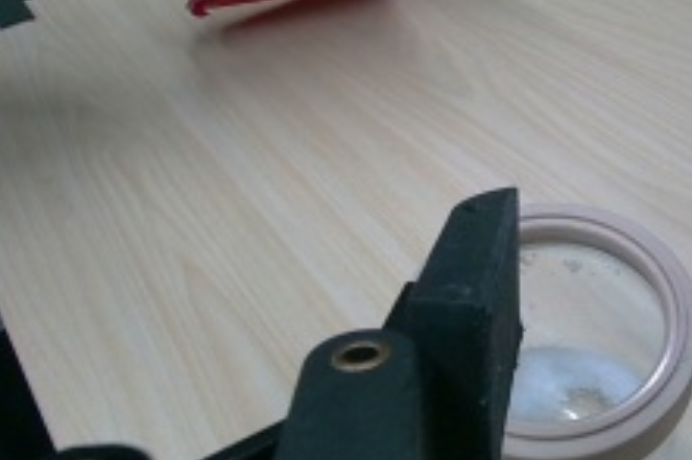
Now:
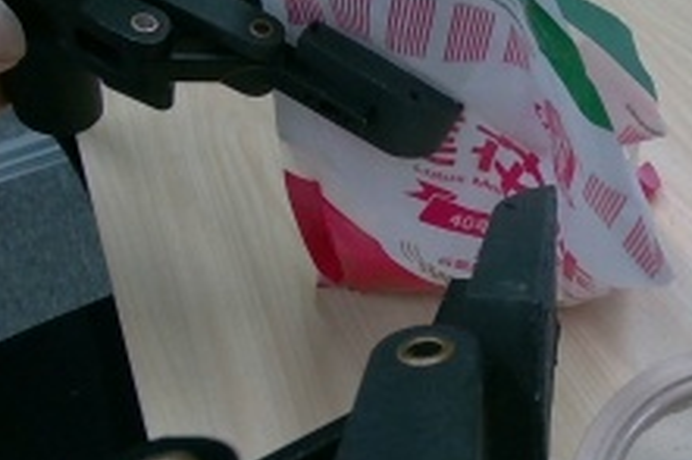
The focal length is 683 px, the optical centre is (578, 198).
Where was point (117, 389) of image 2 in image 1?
[5, 408]
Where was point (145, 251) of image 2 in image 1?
[26, 261]
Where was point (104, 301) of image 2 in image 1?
out of view
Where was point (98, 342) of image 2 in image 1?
out of view
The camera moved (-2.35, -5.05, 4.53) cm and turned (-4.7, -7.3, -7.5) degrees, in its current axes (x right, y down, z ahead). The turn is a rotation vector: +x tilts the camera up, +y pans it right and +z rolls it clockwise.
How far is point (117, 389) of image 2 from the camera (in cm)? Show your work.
In image 1: (5, 408)
Lens distortion: small
Corrected for the turn = (5, 408) rotated by (4.7, 7.3, 7.5) degrees = (131, 270)
Disparity in y = 270 - 389 = -119 px
Pixels from centre = 270 - 198 = 72 px
Depth = (focal length * move down - pixels from centre * move ahead) / disparity = (683 * (-5.05) - 72 * 4.53) / (-119) = (-3449.15 - 326.16) / (-119) = -3775.31 / (-119) = 31.7 cm
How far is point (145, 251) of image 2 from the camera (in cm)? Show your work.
In image 1: (26, 261)
Lens distortion: small
Corrected for the turn = (26, 261) rotated by (4.7, 7.3, 7.5) degrees = (157, 141)
Disparity in y = 141 - 251 = -110 px
Pixels from centre = 141 - 198 = -57 px
Depth = (focal length * move down - pixels from centre * move ahead) / disparity = (683 * (-5.05) - (-57) * 4.53) / (-110) = (-3449.15 - (-258.21)) / (-110) = -3190.94 / (-110) = 29.0 cm
